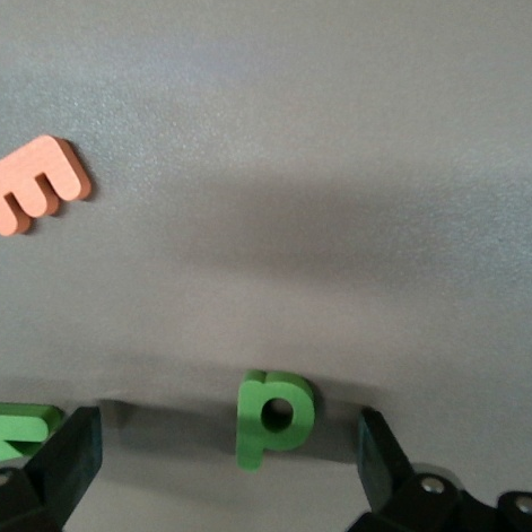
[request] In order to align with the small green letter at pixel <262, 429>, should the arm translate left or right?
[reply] right
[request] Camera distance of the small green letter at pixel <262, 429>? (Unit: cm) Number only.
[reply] 14
